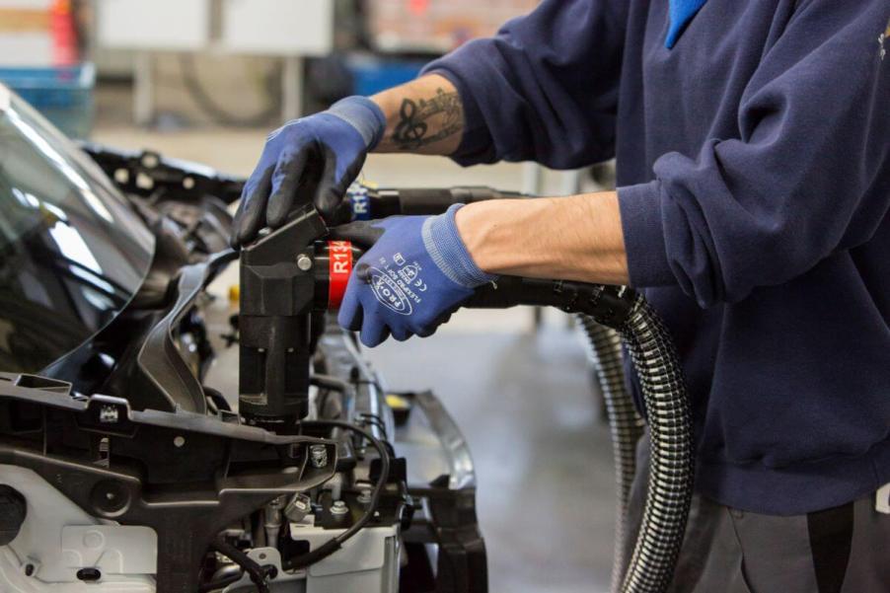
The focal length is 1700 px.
Looking at this photo, what's the depth of the blue work glove at 407,275?
1.70 metres.
Give me the depth of the black cable at 367,513.
1.77 metres.
Give me the range from the camera to the glove cuff at 452,251.
1.71 metres.
Give the depth of the point at 780,461 relative to the camera.
1.86 metres.
Camera-to-point at 861,131 range?
1.64 metres.
Work out how far the point at 629,222 is from the camera's viewpoint.
1.69 metres.
Is the point at 650,367 less than 1 metre away from where the picture was taken? (Y/N)
N.
